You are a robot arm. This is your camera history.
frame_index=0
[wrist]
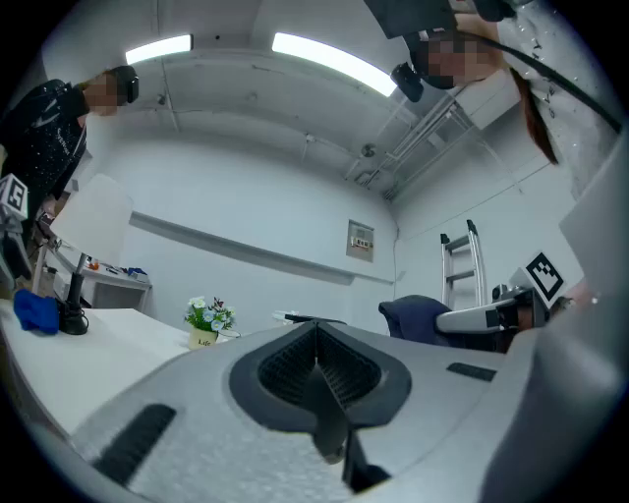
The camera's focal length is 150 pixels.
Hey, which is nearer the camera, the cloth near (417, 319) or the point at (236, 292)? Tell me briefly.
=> It's the cloth near (417, 319).
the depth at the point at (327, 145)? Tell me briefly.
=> It's roughly 1.89 m from the lens.
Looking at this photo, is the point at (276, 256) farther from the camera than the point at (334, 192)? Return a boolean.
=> False
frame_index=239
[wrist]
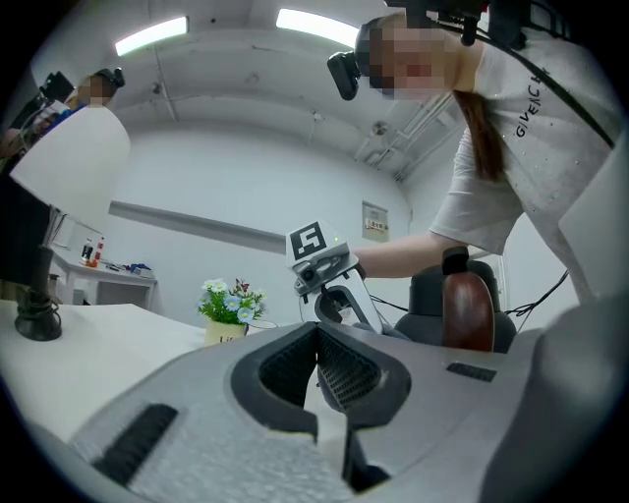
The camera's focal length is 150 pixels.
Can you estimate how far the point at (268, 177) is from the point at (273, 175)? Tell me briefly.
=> Straight line: 0.05 m.
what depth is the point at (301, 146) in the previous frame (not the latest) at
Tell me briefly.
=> It's roughly 2.10 m from the lens.
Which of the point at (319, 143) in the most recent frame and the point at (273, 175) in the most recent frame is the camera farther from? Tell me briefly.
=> The point at (319, 143) in the most recent frame is the more distant one.
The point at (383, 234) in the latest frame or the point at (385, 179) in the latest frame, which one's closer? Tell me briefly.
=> Looks like the point at (383, 234) in the latest frame.
